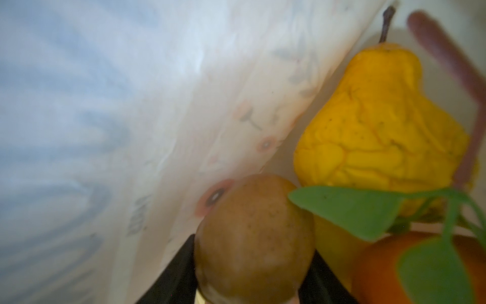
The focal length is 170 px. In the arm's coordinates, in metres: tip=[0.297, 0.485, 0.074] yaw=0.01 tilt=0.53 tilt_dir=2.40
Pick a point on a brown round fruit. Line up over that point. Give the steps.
Brown round fruit: pixel (252, 226)
Going straight down, the gripper lands at: (243, 243)
Error right in the picture ~ 0.013 m
Error up in the picture ~ 0.024 m
Picture right, in the arm's axes = (cos(yaw), sin(yaw)) = (cos(0.01), sin(0.01)) = (1.000, 0.010)
Picture up, in the arm's axes = (-sin(yaw), cos(yaw)) = (-0.010, 1.000)
Move = error right * picture right + error up * picture up = 0.013 * (1.000, 0.010) + 0.024 * (-0.010, 1.000) = (0.013, 0.024) m
Goal = tip + move = (0.297, 0.485) + (0.013, 0.024) = (0.310, 0.509) m
Distance to move = sqrt(0.013**2 + 0.024**2) = 0.027 m
Lined up before the move (within 0.02 m)? 0.027 >= 0.02, so no
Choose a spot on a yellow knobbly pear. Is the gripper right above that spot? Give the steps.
Yellow knobbly pear: pixel (381, 126)
Going straight down, the gripper lands at: (243, 243)
Error right in the picture ~ 0.058 m
Error up in the picture ~ 0.061 m
Picture right, in the arm's axes = (cos(yaw), sin(yaw)) = (cos(0.01), sin(0.01)) = (1.000, 0.010)
Picture up, in the arm's axes = (-sin(yaw), cos(yaw)) = (-0.010, 1.000)
Move = error right * picture right + error up * picture up = 0.058 * (1.000, 0.010) + 0.061 * (-0.010, 1.000) = (0.057, 0.062) m
Goal = tip + move = (0.297, 0.485) + (0.057, 0.062) = (0.354, 0.547) m
Distance to move = sqrt(0.057**2 + 0.062**2) = 0.084 m
Lined up (within 0.02 m)? 0.084 >= 0.02, so no
